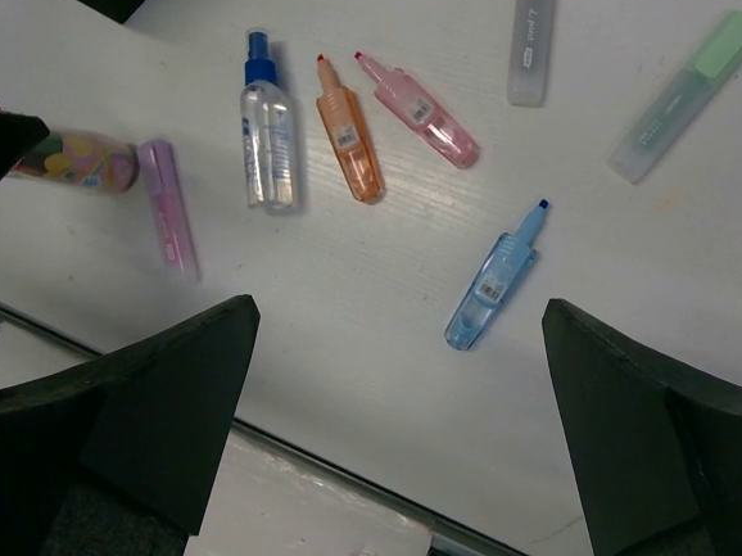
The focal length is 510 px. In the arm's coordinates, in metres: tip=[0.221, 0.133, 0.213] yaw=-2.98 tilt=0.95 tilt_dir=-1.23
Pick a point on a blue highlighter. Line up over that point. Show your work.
Blue highlighter: at (496, 280)
Where the gripper would land: (480, 288)
Offset right in the picture ≈ 0.010 m
Offset up in the picture ≈ 0.005 m
Picture right, in the arm's axes = (cos(yaw), sin(yaw)) = (cos(-2.98), sin(-2.98)) = (-0.987, -0.161)
Picture up, in the arm's axes = (-sin(yaw), cos(yaw)) = (0.161, -0.987)
Move = offset right · picture right + offset up · picture up = 0.010 · (-0.987, -0.161) + 0.005 · (0.161, -0.987) = (-0.009, -0.007) m
Goal = tip + move = (0.221, 0.133) + (-0.009, -0.007) = (0.212, 0.126) m
Distance to move = √((-0.009)² + (-0.007)²) = 0.011 m
Lined up before moving (within 0.02 m)? 0.011 < 0.02, so yes
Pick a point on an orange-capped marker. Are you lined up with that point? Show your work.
Orange-capped marker: at (534, 16)
Where the gripper would land: (480, 288)
Offset right in the picture ≈ 0.037 m
Offset up in the picture ≈ 0.179 m
Picture right, in the arm's axes = (cos(yaw), sin(yaw)) = (cos(-2.98), sin(-2.98)) = (-0.987, -0.161)
Picture up, in the arm's axes = (-sin(yaw), cos(yaw)) = (0.161, -0.987)
Move = offset right · picture right + offset up · picture up = 0.037 · (-0.987, -0.161) + 0.179 · (0.161, -0.987) = (-0.008, -0.183) m
Goal = tip + move = (0.221, 0.133) + (-0.008, -0.183) = (0.213, -0.050) m
Distance to move = √((-0.008)² + (-0.183)²) = 0.183 m
Lined up (within 0.02 m)? 0.183 ≥ 0.02, so no
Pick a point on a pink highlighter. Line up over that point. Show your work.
Pink highlighter: at (419, 112)
Where the gripper would land: (480, 288)
Offset right in the picture ≈ -0.039 m
Offset up in the picture ≈ 0.119 m
Picture right, in the arm's axes = (cos(yaw), sin(yaw)) = (cos(-2.98), sin(-2.98)) = (-0.987, -0.161)
Picture up, in the arm's axes = (-sin(yaw), cos(yaw)) = (0.161, -0.987)
Move = offset right · picture right + offset up · picture up = -0.039 · (-0.987, -0.161) + 0.119 · (0.161, -0.987) = (0.058, -0.111) m
Goal = tip + move = (0.221, 0.133) + (0.058, -0.111) = (0.279, 0.022) m
Distance to move = √(0.058² + (-0.111)²) = 0.125 m
Lined up before moving (within 0.02 m)? 0.125 ≥ 0.02, so no
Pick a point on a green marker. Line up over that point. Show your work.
Green marker: at (688, 94)
Where the gripper would land: (480, 288)
Offset right in the picture ≈ 0.128 m
Offset up in the picture ≈ 0.119 m
Picture right, in the arm's axes = (cos(yaw), sin(yaw)) = (cos(-2.98), sin(-2.98)) = (-0.987, -0.161)
Picture up, in the arm's axes = (-sin(yaw), cos(yaw)) = (0.161, -0.987)
Move = offset right · picture right + offset up · picture up = 0.128 · (-0.987, -0.161) + 0.119 · (0.161, -0.987) = (-0.107, -0.138) m
Goal = tip + move = (0.221, 0.133) + (-0.107, -0.138) = (0.114, -0.005) m
Distance to move = √((-0.107)² + (-0.138)²) = 0.175 m
Lined up before moving (within 0.02 m)? 0.175 ≥ 0.02, so no
